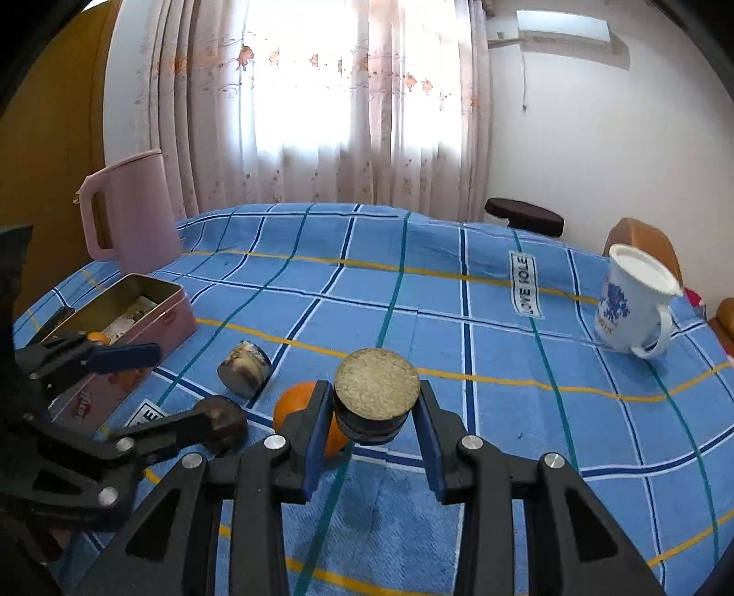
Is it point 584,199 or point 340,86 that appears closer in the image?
point 340,86

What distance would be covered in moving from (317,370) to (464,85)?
2.256 m

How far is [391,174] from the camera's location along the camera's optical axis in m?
1.449

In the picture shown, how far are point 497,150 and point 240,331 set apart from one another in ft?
8.341

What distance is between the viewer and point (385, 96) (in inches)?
45.78

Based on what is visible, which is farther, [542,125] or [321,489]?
[542,125]

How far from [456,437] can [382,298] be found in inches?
8.84

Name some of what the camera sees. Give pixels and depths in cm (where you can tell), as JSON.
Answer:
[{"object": "white mug", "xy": [635, 302]}, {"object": "pink jug", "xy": [133, 206]}, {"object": "dark stool", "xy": [523, 217], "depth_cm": 161.0}]

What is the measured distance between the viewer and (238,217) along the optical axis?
16.94 inches

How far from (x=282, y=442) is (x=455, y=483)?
5.2cm

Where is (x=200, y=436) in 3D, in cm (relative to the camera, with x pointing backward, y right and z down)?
(-10.7, -8.1, 5.7)

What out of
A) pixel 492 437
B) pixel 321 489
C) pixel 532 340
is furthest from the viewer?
pixel 532 340

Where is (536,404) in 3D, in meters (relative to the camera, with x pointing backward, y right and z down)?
(-0.175, 0.124, 0.066)

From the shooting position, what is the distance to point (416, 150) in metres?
1.504

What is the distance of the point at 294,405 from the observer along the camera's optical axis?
0.147m

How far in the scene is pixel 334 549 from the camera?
0.340 ft

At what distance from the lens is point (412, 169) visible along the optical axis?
1.553 m

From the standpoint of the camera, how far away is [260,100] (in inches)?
32.27
